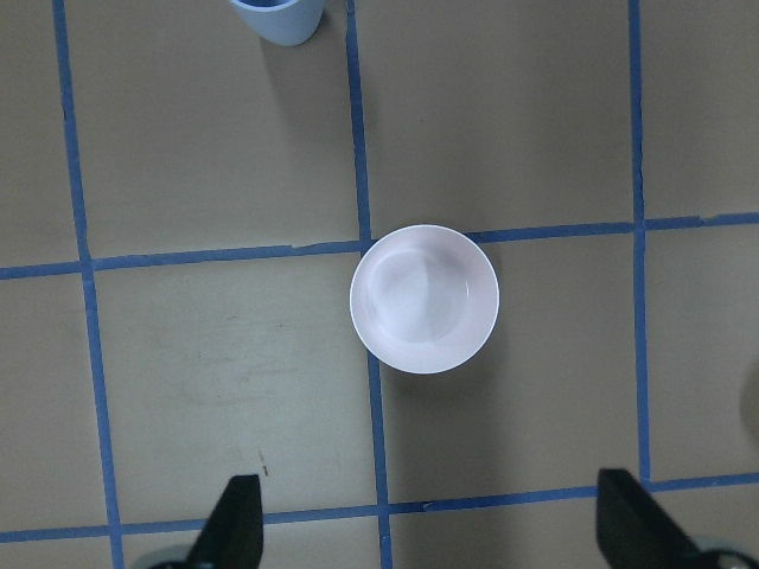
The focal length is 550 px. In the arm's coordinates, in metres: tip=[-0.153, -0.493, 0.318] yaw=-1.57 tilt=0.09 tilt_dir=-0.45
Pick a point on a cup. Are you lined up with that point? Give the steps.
Cup: pixel (286, 23)
Spot straight below the gripper: (387, 341)
Offset right in the image ~ -0.070 m
Offset up in the image ~ 0.240 m
Image right, in the arm's axes = (cos(yaw), sin(yaw)) = (cos(-1.57), sin(-1.57)) = (0.001, -1.000)
Image up, in the arm's axes = (-sin(yaw), cos(yaw)) = (1.000, 0.001)
Move = offset right * image right + offset up * image up = -0.070 * (0.001, -1.000) + 0.240 * (1.000, 0.001) = (0.240, 0.070) m
New position = tip + move = (-0.153, -0.493) + (0.240, 0.070) = (0.087, -0.423) m
Distance to move = sqrt(0.240**2 + 0.070**2) = 0.250 m
Lined up (within 0.02 m)? 0.250 >= 0.02, so no
